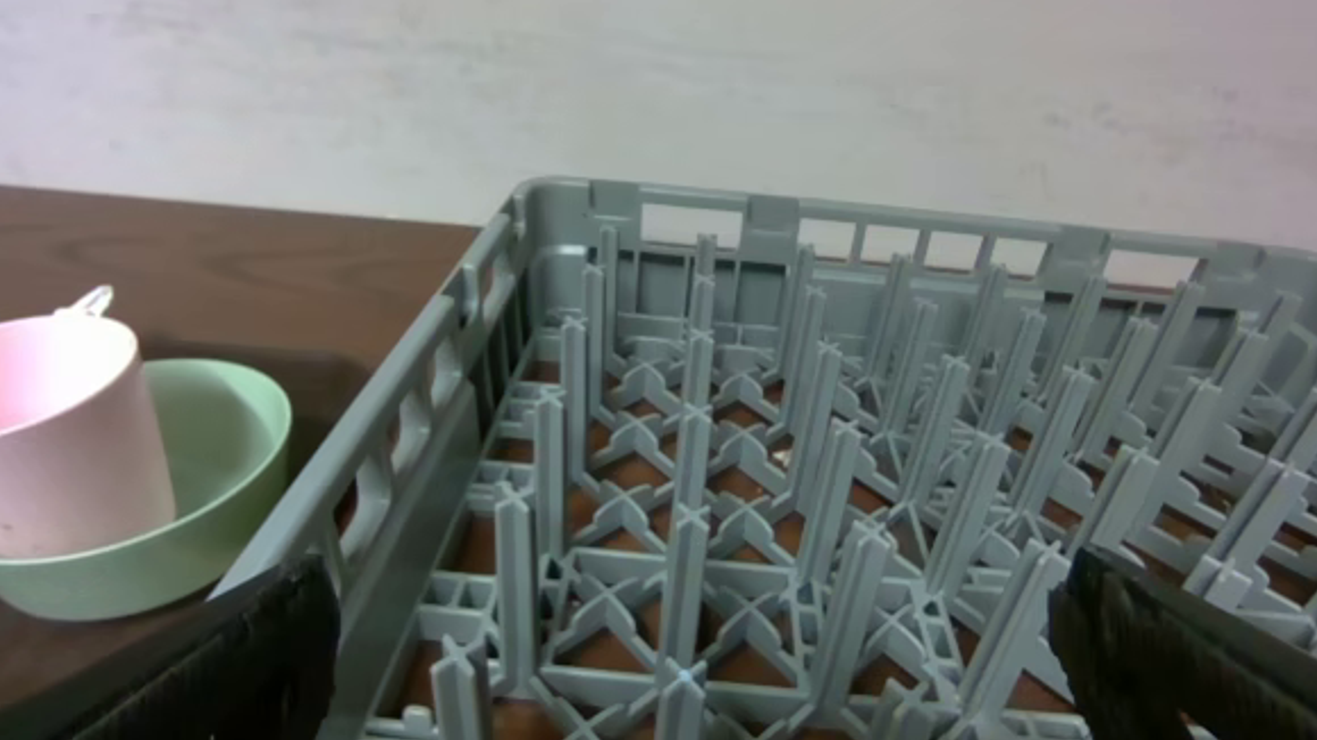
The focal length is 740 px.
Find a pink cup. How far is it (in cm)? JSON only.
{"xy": [66, 475], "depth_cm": 23.8}
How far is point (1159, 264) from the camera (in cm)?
53.5
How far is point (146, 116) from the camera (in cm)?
58.8
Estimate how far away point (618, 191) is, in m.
0.444
